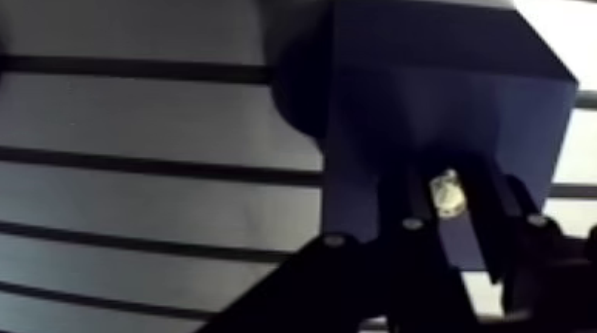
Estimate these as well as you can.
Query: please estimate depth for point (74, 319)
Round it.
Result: 13 inches
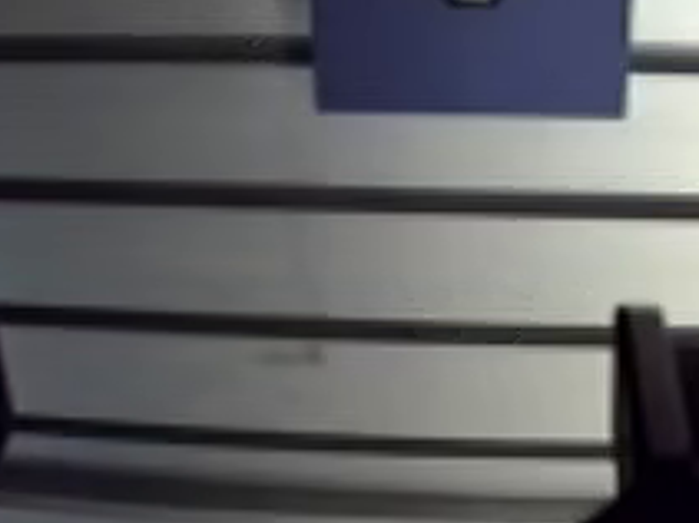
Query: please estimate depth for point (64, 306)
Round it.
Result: 17 inches
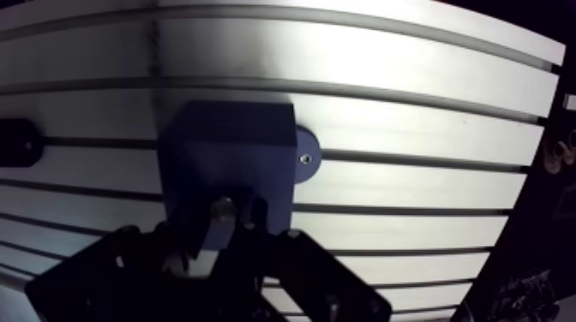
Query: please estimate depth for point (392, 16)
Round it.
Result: 8 inches
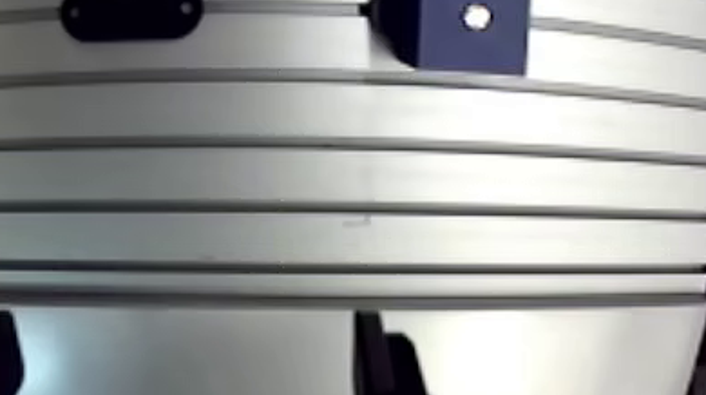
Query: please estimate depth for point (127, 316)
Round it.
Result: 21 inches
